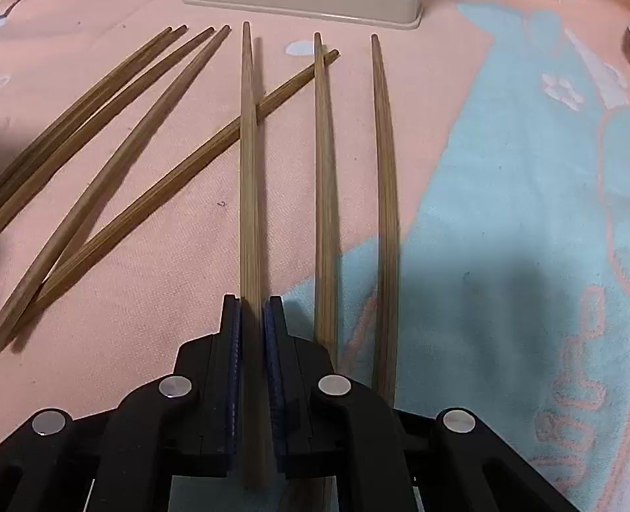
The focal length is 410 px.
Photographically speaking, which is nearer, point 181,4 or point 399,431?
point 399,431

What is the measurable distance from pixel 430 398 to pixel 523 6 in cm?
34.9

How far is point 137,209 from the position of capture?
149mm

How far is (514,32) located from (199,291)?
11.51 inches

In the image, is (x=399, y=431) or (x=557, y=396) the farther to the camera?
(x=557, y=396)

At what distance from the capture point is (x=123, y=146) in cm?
16.9

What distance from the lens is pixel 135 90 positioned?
197mm

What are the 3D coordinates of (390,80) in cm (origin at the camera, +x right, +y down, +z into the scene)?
(4.4, -9.4, 20.6)

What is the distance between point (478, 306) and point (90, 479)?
0.124m

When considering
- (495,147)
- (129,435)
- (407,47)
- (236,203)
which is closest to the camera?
(129,435)

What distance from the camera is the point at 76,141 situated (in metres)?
0.175

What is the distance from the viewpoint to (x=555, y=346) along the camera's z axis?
0.123m

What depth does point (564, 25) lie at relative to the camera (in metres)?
0.271

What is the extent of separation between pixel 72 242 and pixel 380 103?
15.6 centimetres

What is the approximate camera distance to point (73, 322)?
12.6 cm

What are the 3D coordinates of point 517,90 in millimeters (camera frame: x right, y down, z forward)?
(124, -92, 206)

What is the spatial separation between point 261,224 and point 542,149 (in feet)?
0.474

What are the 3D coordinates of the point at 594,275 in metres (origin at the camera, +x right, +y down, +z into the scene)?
(0.114, 0.012, 0.137)

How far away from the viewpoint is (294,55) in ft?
0.722

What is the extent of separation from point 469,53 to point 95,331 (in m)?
0.259

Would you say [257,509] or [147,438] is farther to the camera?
[257,509]

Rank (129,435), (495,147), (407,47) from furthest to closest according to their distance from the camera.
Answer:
(407,47) → (495,147) → (129,435)

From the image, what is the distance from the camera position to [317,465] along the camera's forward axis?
0.226 feet
